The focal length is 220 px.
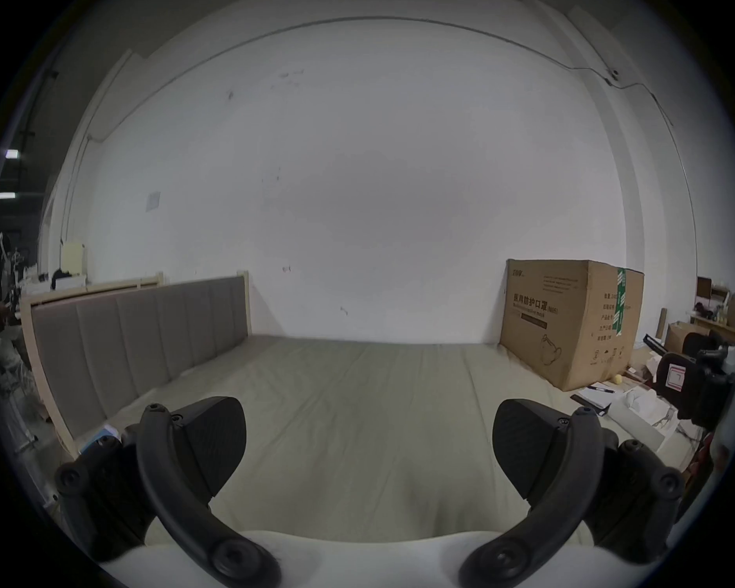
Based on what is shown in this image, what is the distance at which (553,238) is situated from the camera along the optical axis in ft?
3.515

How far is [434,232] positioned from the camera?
112.4 cm

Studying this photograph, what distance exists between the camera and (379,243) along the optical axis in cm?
114.8

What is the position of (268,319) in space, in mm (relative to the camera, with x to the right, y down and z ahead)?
(-585, 149, 1234)

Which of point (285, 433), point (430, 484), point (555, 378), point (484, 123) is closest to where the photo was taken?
point (430, 484)

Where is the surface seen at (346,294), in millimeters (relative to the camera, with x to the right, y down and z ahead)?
(-114, 4, 1192)

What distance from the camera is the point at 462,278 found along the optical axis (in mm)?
1145

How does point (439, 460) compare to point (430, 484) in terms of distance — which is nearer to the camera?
point (430, 484)

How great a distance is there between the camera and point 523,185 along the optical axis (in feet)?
3.424

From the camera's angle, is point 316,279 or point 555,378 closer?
point 555,378

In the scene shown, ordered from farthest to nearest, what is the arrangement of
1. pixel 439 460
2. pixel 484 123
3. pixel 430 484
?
pixel 484 123 > pixel 439 460 > pixel 430 484

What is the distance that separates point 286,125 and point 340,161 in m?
0.483

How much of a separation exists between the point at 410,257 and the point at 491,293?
0.522 m

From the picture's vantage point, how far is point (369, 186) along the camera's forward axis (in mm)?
1111

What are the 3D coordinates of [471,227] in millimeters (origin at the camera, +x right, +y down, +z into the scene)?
(577, -370, 1106)

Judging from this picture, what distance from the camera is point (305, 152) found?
1.100m

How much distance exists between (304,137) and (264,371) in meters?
1.284

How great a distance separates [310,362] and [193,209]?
1343mm

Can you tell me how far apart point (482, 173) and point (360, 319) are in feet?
3.638

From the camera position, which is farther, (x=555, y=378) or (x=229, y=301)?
(x=229, y=301)

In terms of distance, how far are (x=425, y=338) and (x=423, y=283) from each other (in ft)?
1.000

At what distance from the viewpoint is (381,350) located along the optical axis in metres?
1.065

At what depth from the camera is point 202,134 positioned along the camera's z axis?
43.13 inches
